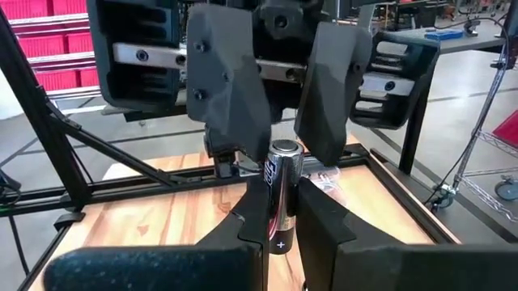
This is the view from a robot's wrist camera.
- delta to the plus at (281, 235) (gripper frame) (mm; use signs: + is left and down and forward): 0, 18, -7
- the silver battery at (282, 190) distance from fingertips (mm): 8
